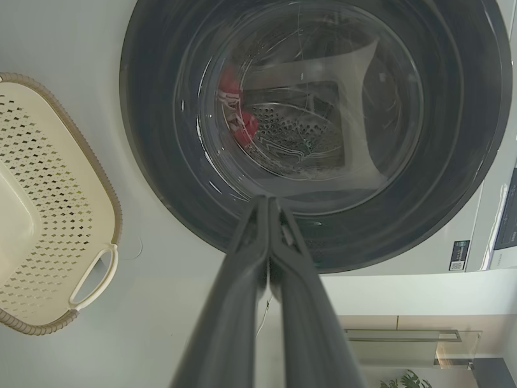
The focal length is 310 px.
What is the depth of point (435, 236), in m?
0.440
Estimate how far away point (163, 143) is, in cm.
38.3
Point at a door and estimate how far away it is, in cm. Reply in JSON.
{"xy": [158, 140], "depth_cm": 38.1}
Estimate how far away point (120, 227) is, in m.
0.450
